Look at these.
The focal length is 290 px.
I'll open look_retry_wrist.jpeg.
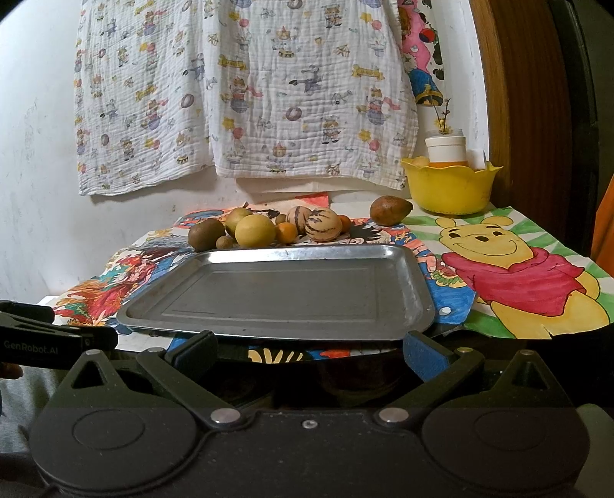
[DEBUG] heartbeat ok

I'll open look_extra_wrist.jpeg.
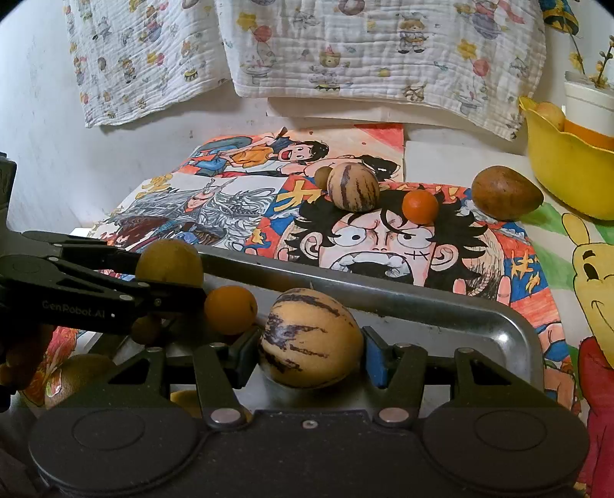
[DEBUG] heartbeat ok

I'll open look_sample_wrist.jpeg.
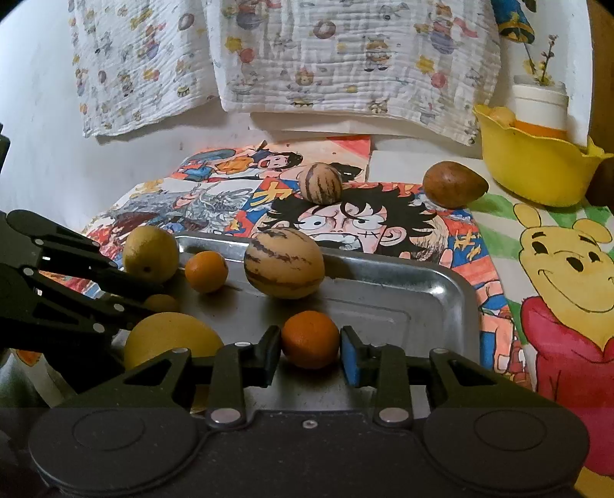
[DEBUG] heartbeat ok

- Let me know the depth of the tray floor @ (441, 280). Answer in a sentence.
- It's roughly 19.0 centimeters from the lens.
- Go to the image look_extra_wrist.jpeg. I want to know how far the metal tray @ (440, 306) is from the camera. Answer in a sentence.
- The depth is 16.7 centimeters.
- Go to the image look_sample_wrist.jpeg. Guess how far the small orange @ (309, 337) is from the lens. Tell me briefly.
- 13.4 centimeters from the camera.
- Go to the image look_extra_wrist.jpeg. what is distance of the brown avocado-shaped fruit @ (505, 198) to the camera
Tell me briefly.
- 21.3 centimeters from the camera.
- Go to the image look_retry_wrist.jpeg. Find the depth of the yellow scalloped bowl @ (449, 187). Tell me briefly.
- Depth: 45.7 centimeters.
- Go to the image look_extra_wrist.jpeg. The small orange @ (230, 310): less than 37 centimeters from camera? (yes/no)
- yes
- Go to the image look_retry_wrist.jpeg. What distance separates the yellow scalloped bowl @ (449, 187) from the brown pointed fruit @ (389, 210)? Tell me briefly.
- Around 12.6 centimeters.
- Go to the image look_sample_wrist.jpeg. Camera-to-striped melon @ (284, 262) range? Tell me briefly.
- Maybe 18.0 centimeters.
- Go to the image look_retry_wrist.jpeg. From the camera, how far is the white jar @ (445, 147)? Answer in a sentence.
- The white jar @ (445, 147) sits about 46.4 centimeters away.
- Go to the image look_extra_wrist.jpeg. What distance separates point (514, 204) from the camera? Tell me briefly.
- 21.0 centimeters.
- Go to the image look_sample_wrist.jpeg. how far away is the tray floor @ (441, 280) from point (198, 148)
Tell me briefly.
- About 56.9 centimeters apart.
